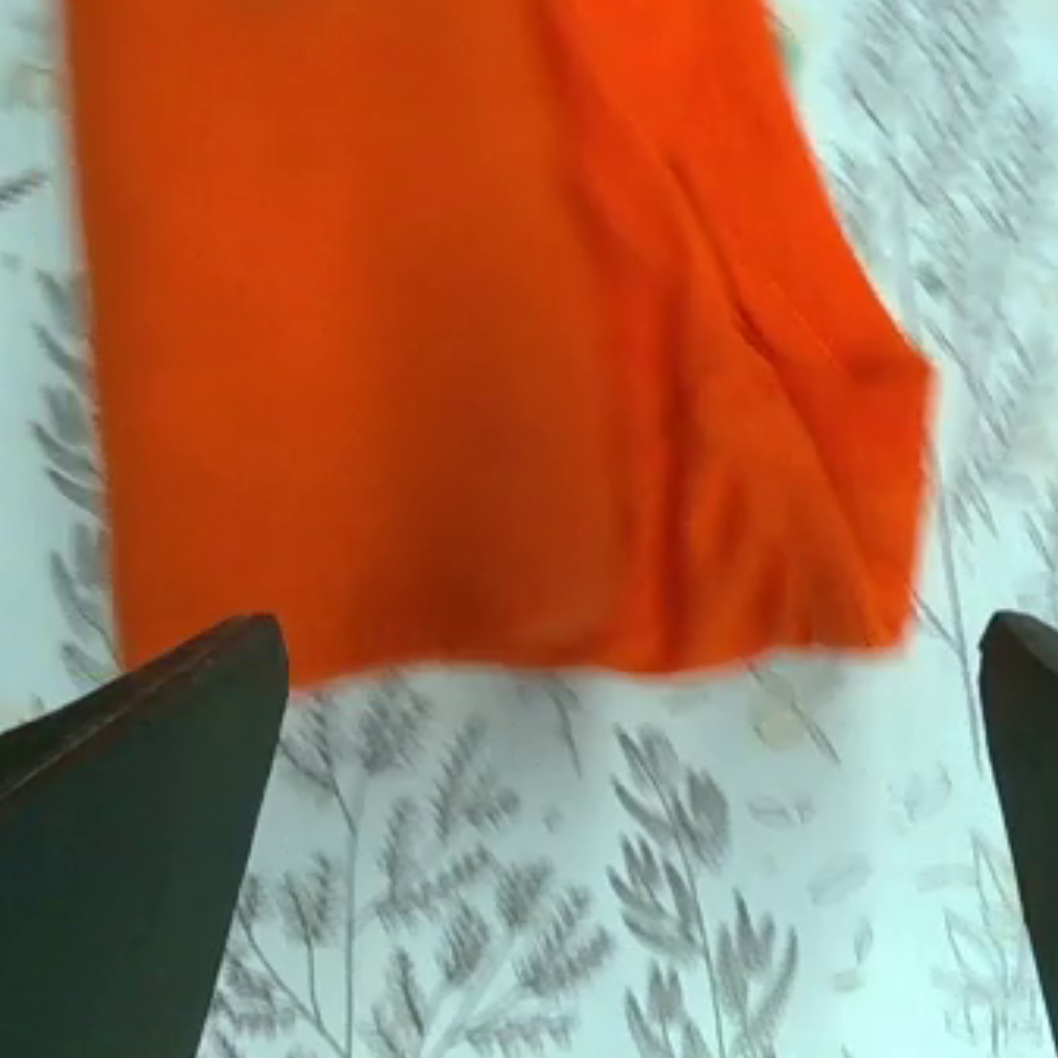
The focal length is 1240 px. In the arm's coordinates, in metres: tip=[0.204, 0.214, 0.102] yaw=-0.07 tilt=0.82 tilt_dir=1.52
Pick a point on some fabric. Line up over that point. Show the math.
Fabric: pixel (503, 359)
Spot straight below the gripper: (645, 562)
Gap right in the image: about -0.026 m
Gap up in the image: about 0.038 m
Image right, in the arm's axes = (cos(yaw), sin(yaw)) = (cos(-0.07), sin(-0.07)) = (0.998, -0.070)
Image up, in the arm's axes = (-sin(yaw), cos(yaw)) = (0.070, 0.998)
Move = gap right * image right + gap up * image up = -0.026 * (0.998, -0.070) + 0.038 * (0.070, 0.998) = (-0.023, 0.040) m
New position = tip + move = (0.204, 0.214) + (-0.023, 0.040) = (0.181, 0.254) m
Length of the move = sqrt((-0.023)^2 + 0.040^2) = 0.046 m
Lined up before moving (within 0.02 m)? 0.046 >= 0.02, so no
